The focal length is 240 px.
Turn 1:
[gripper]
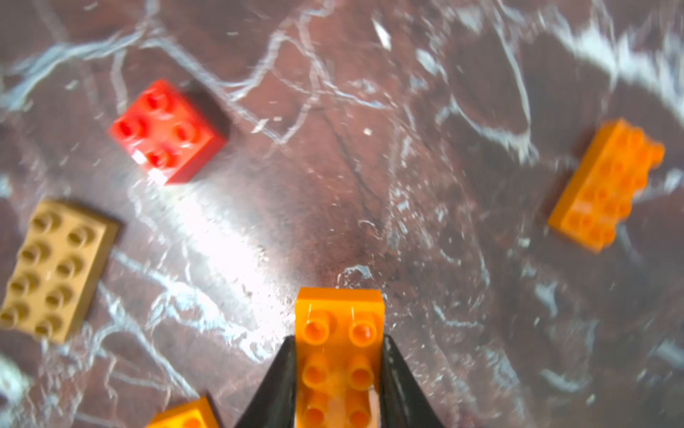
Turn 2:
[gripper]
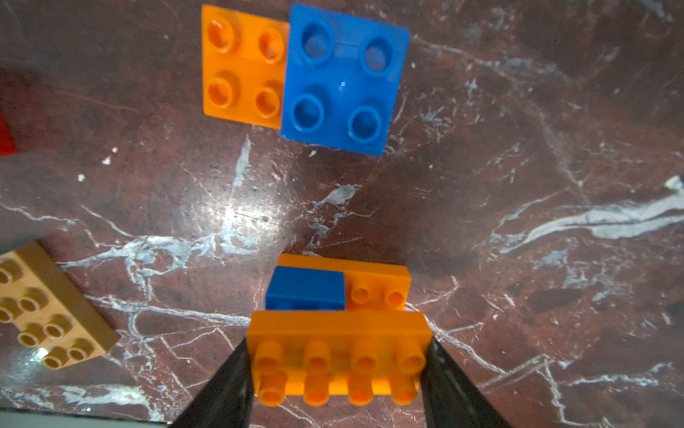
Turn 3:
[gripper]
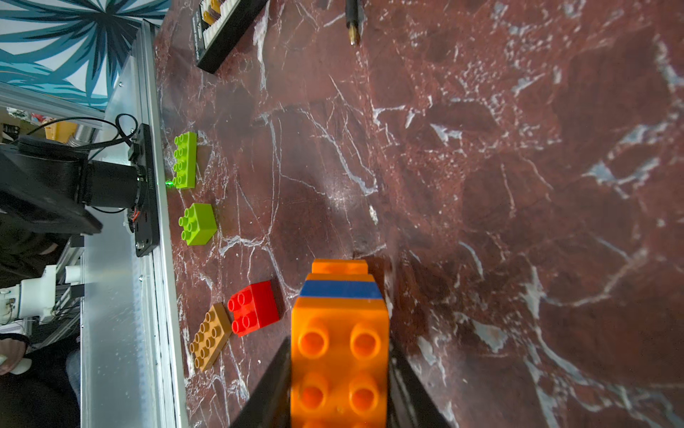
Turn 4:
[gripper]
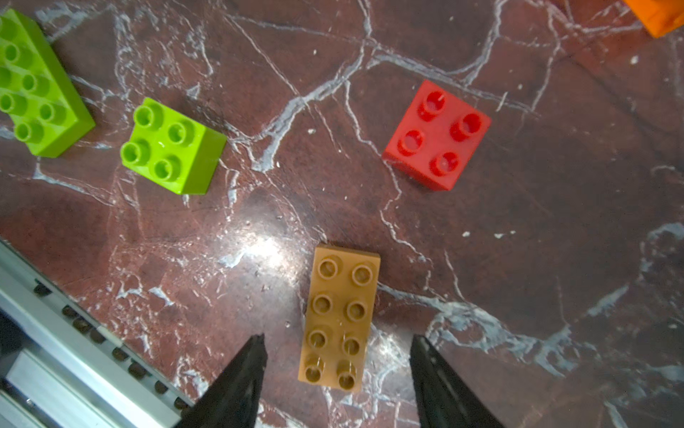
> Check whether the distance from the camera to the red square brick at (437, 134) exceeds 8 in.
No
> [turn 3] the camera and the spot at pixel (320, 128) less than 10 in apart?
Yes
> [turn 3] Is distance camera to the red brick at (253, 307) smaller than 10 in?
Yes
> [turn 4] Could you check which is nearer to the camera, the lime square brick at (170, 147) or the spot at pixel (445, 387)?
The spot at pixel (445, 387)
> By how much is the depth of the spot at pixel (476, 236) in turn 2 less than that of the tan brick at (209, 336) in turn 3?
4.8 in
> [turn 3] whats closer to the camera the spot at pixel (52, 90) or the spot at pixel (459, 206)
The spot at pixel (459, 206)
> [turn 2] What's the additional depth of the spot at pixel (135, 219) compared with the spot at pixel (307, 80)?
1.8 in
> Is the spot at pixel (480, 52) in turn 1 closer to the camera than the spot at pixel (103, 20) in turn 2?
No
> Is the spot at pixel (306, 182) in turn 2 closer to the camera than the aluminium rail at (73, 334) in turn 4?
Yes
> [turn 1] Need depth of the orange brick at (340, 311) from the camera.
3.4 in
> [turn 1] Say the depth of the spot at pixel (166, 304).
5.4 in
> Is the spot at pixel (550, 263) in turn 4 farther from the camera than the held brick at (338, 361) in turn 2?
Yes
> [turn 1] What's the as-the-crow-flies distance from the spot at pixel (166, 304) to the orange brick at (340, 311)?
4.4 in
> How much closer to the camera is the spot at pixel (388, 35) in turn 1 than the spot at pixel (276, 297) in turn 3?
2.7 in
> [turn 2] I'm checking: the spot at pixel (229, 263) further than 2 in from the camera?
Yes
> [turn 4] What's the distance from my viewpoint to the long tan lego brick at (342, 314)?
4.5 in
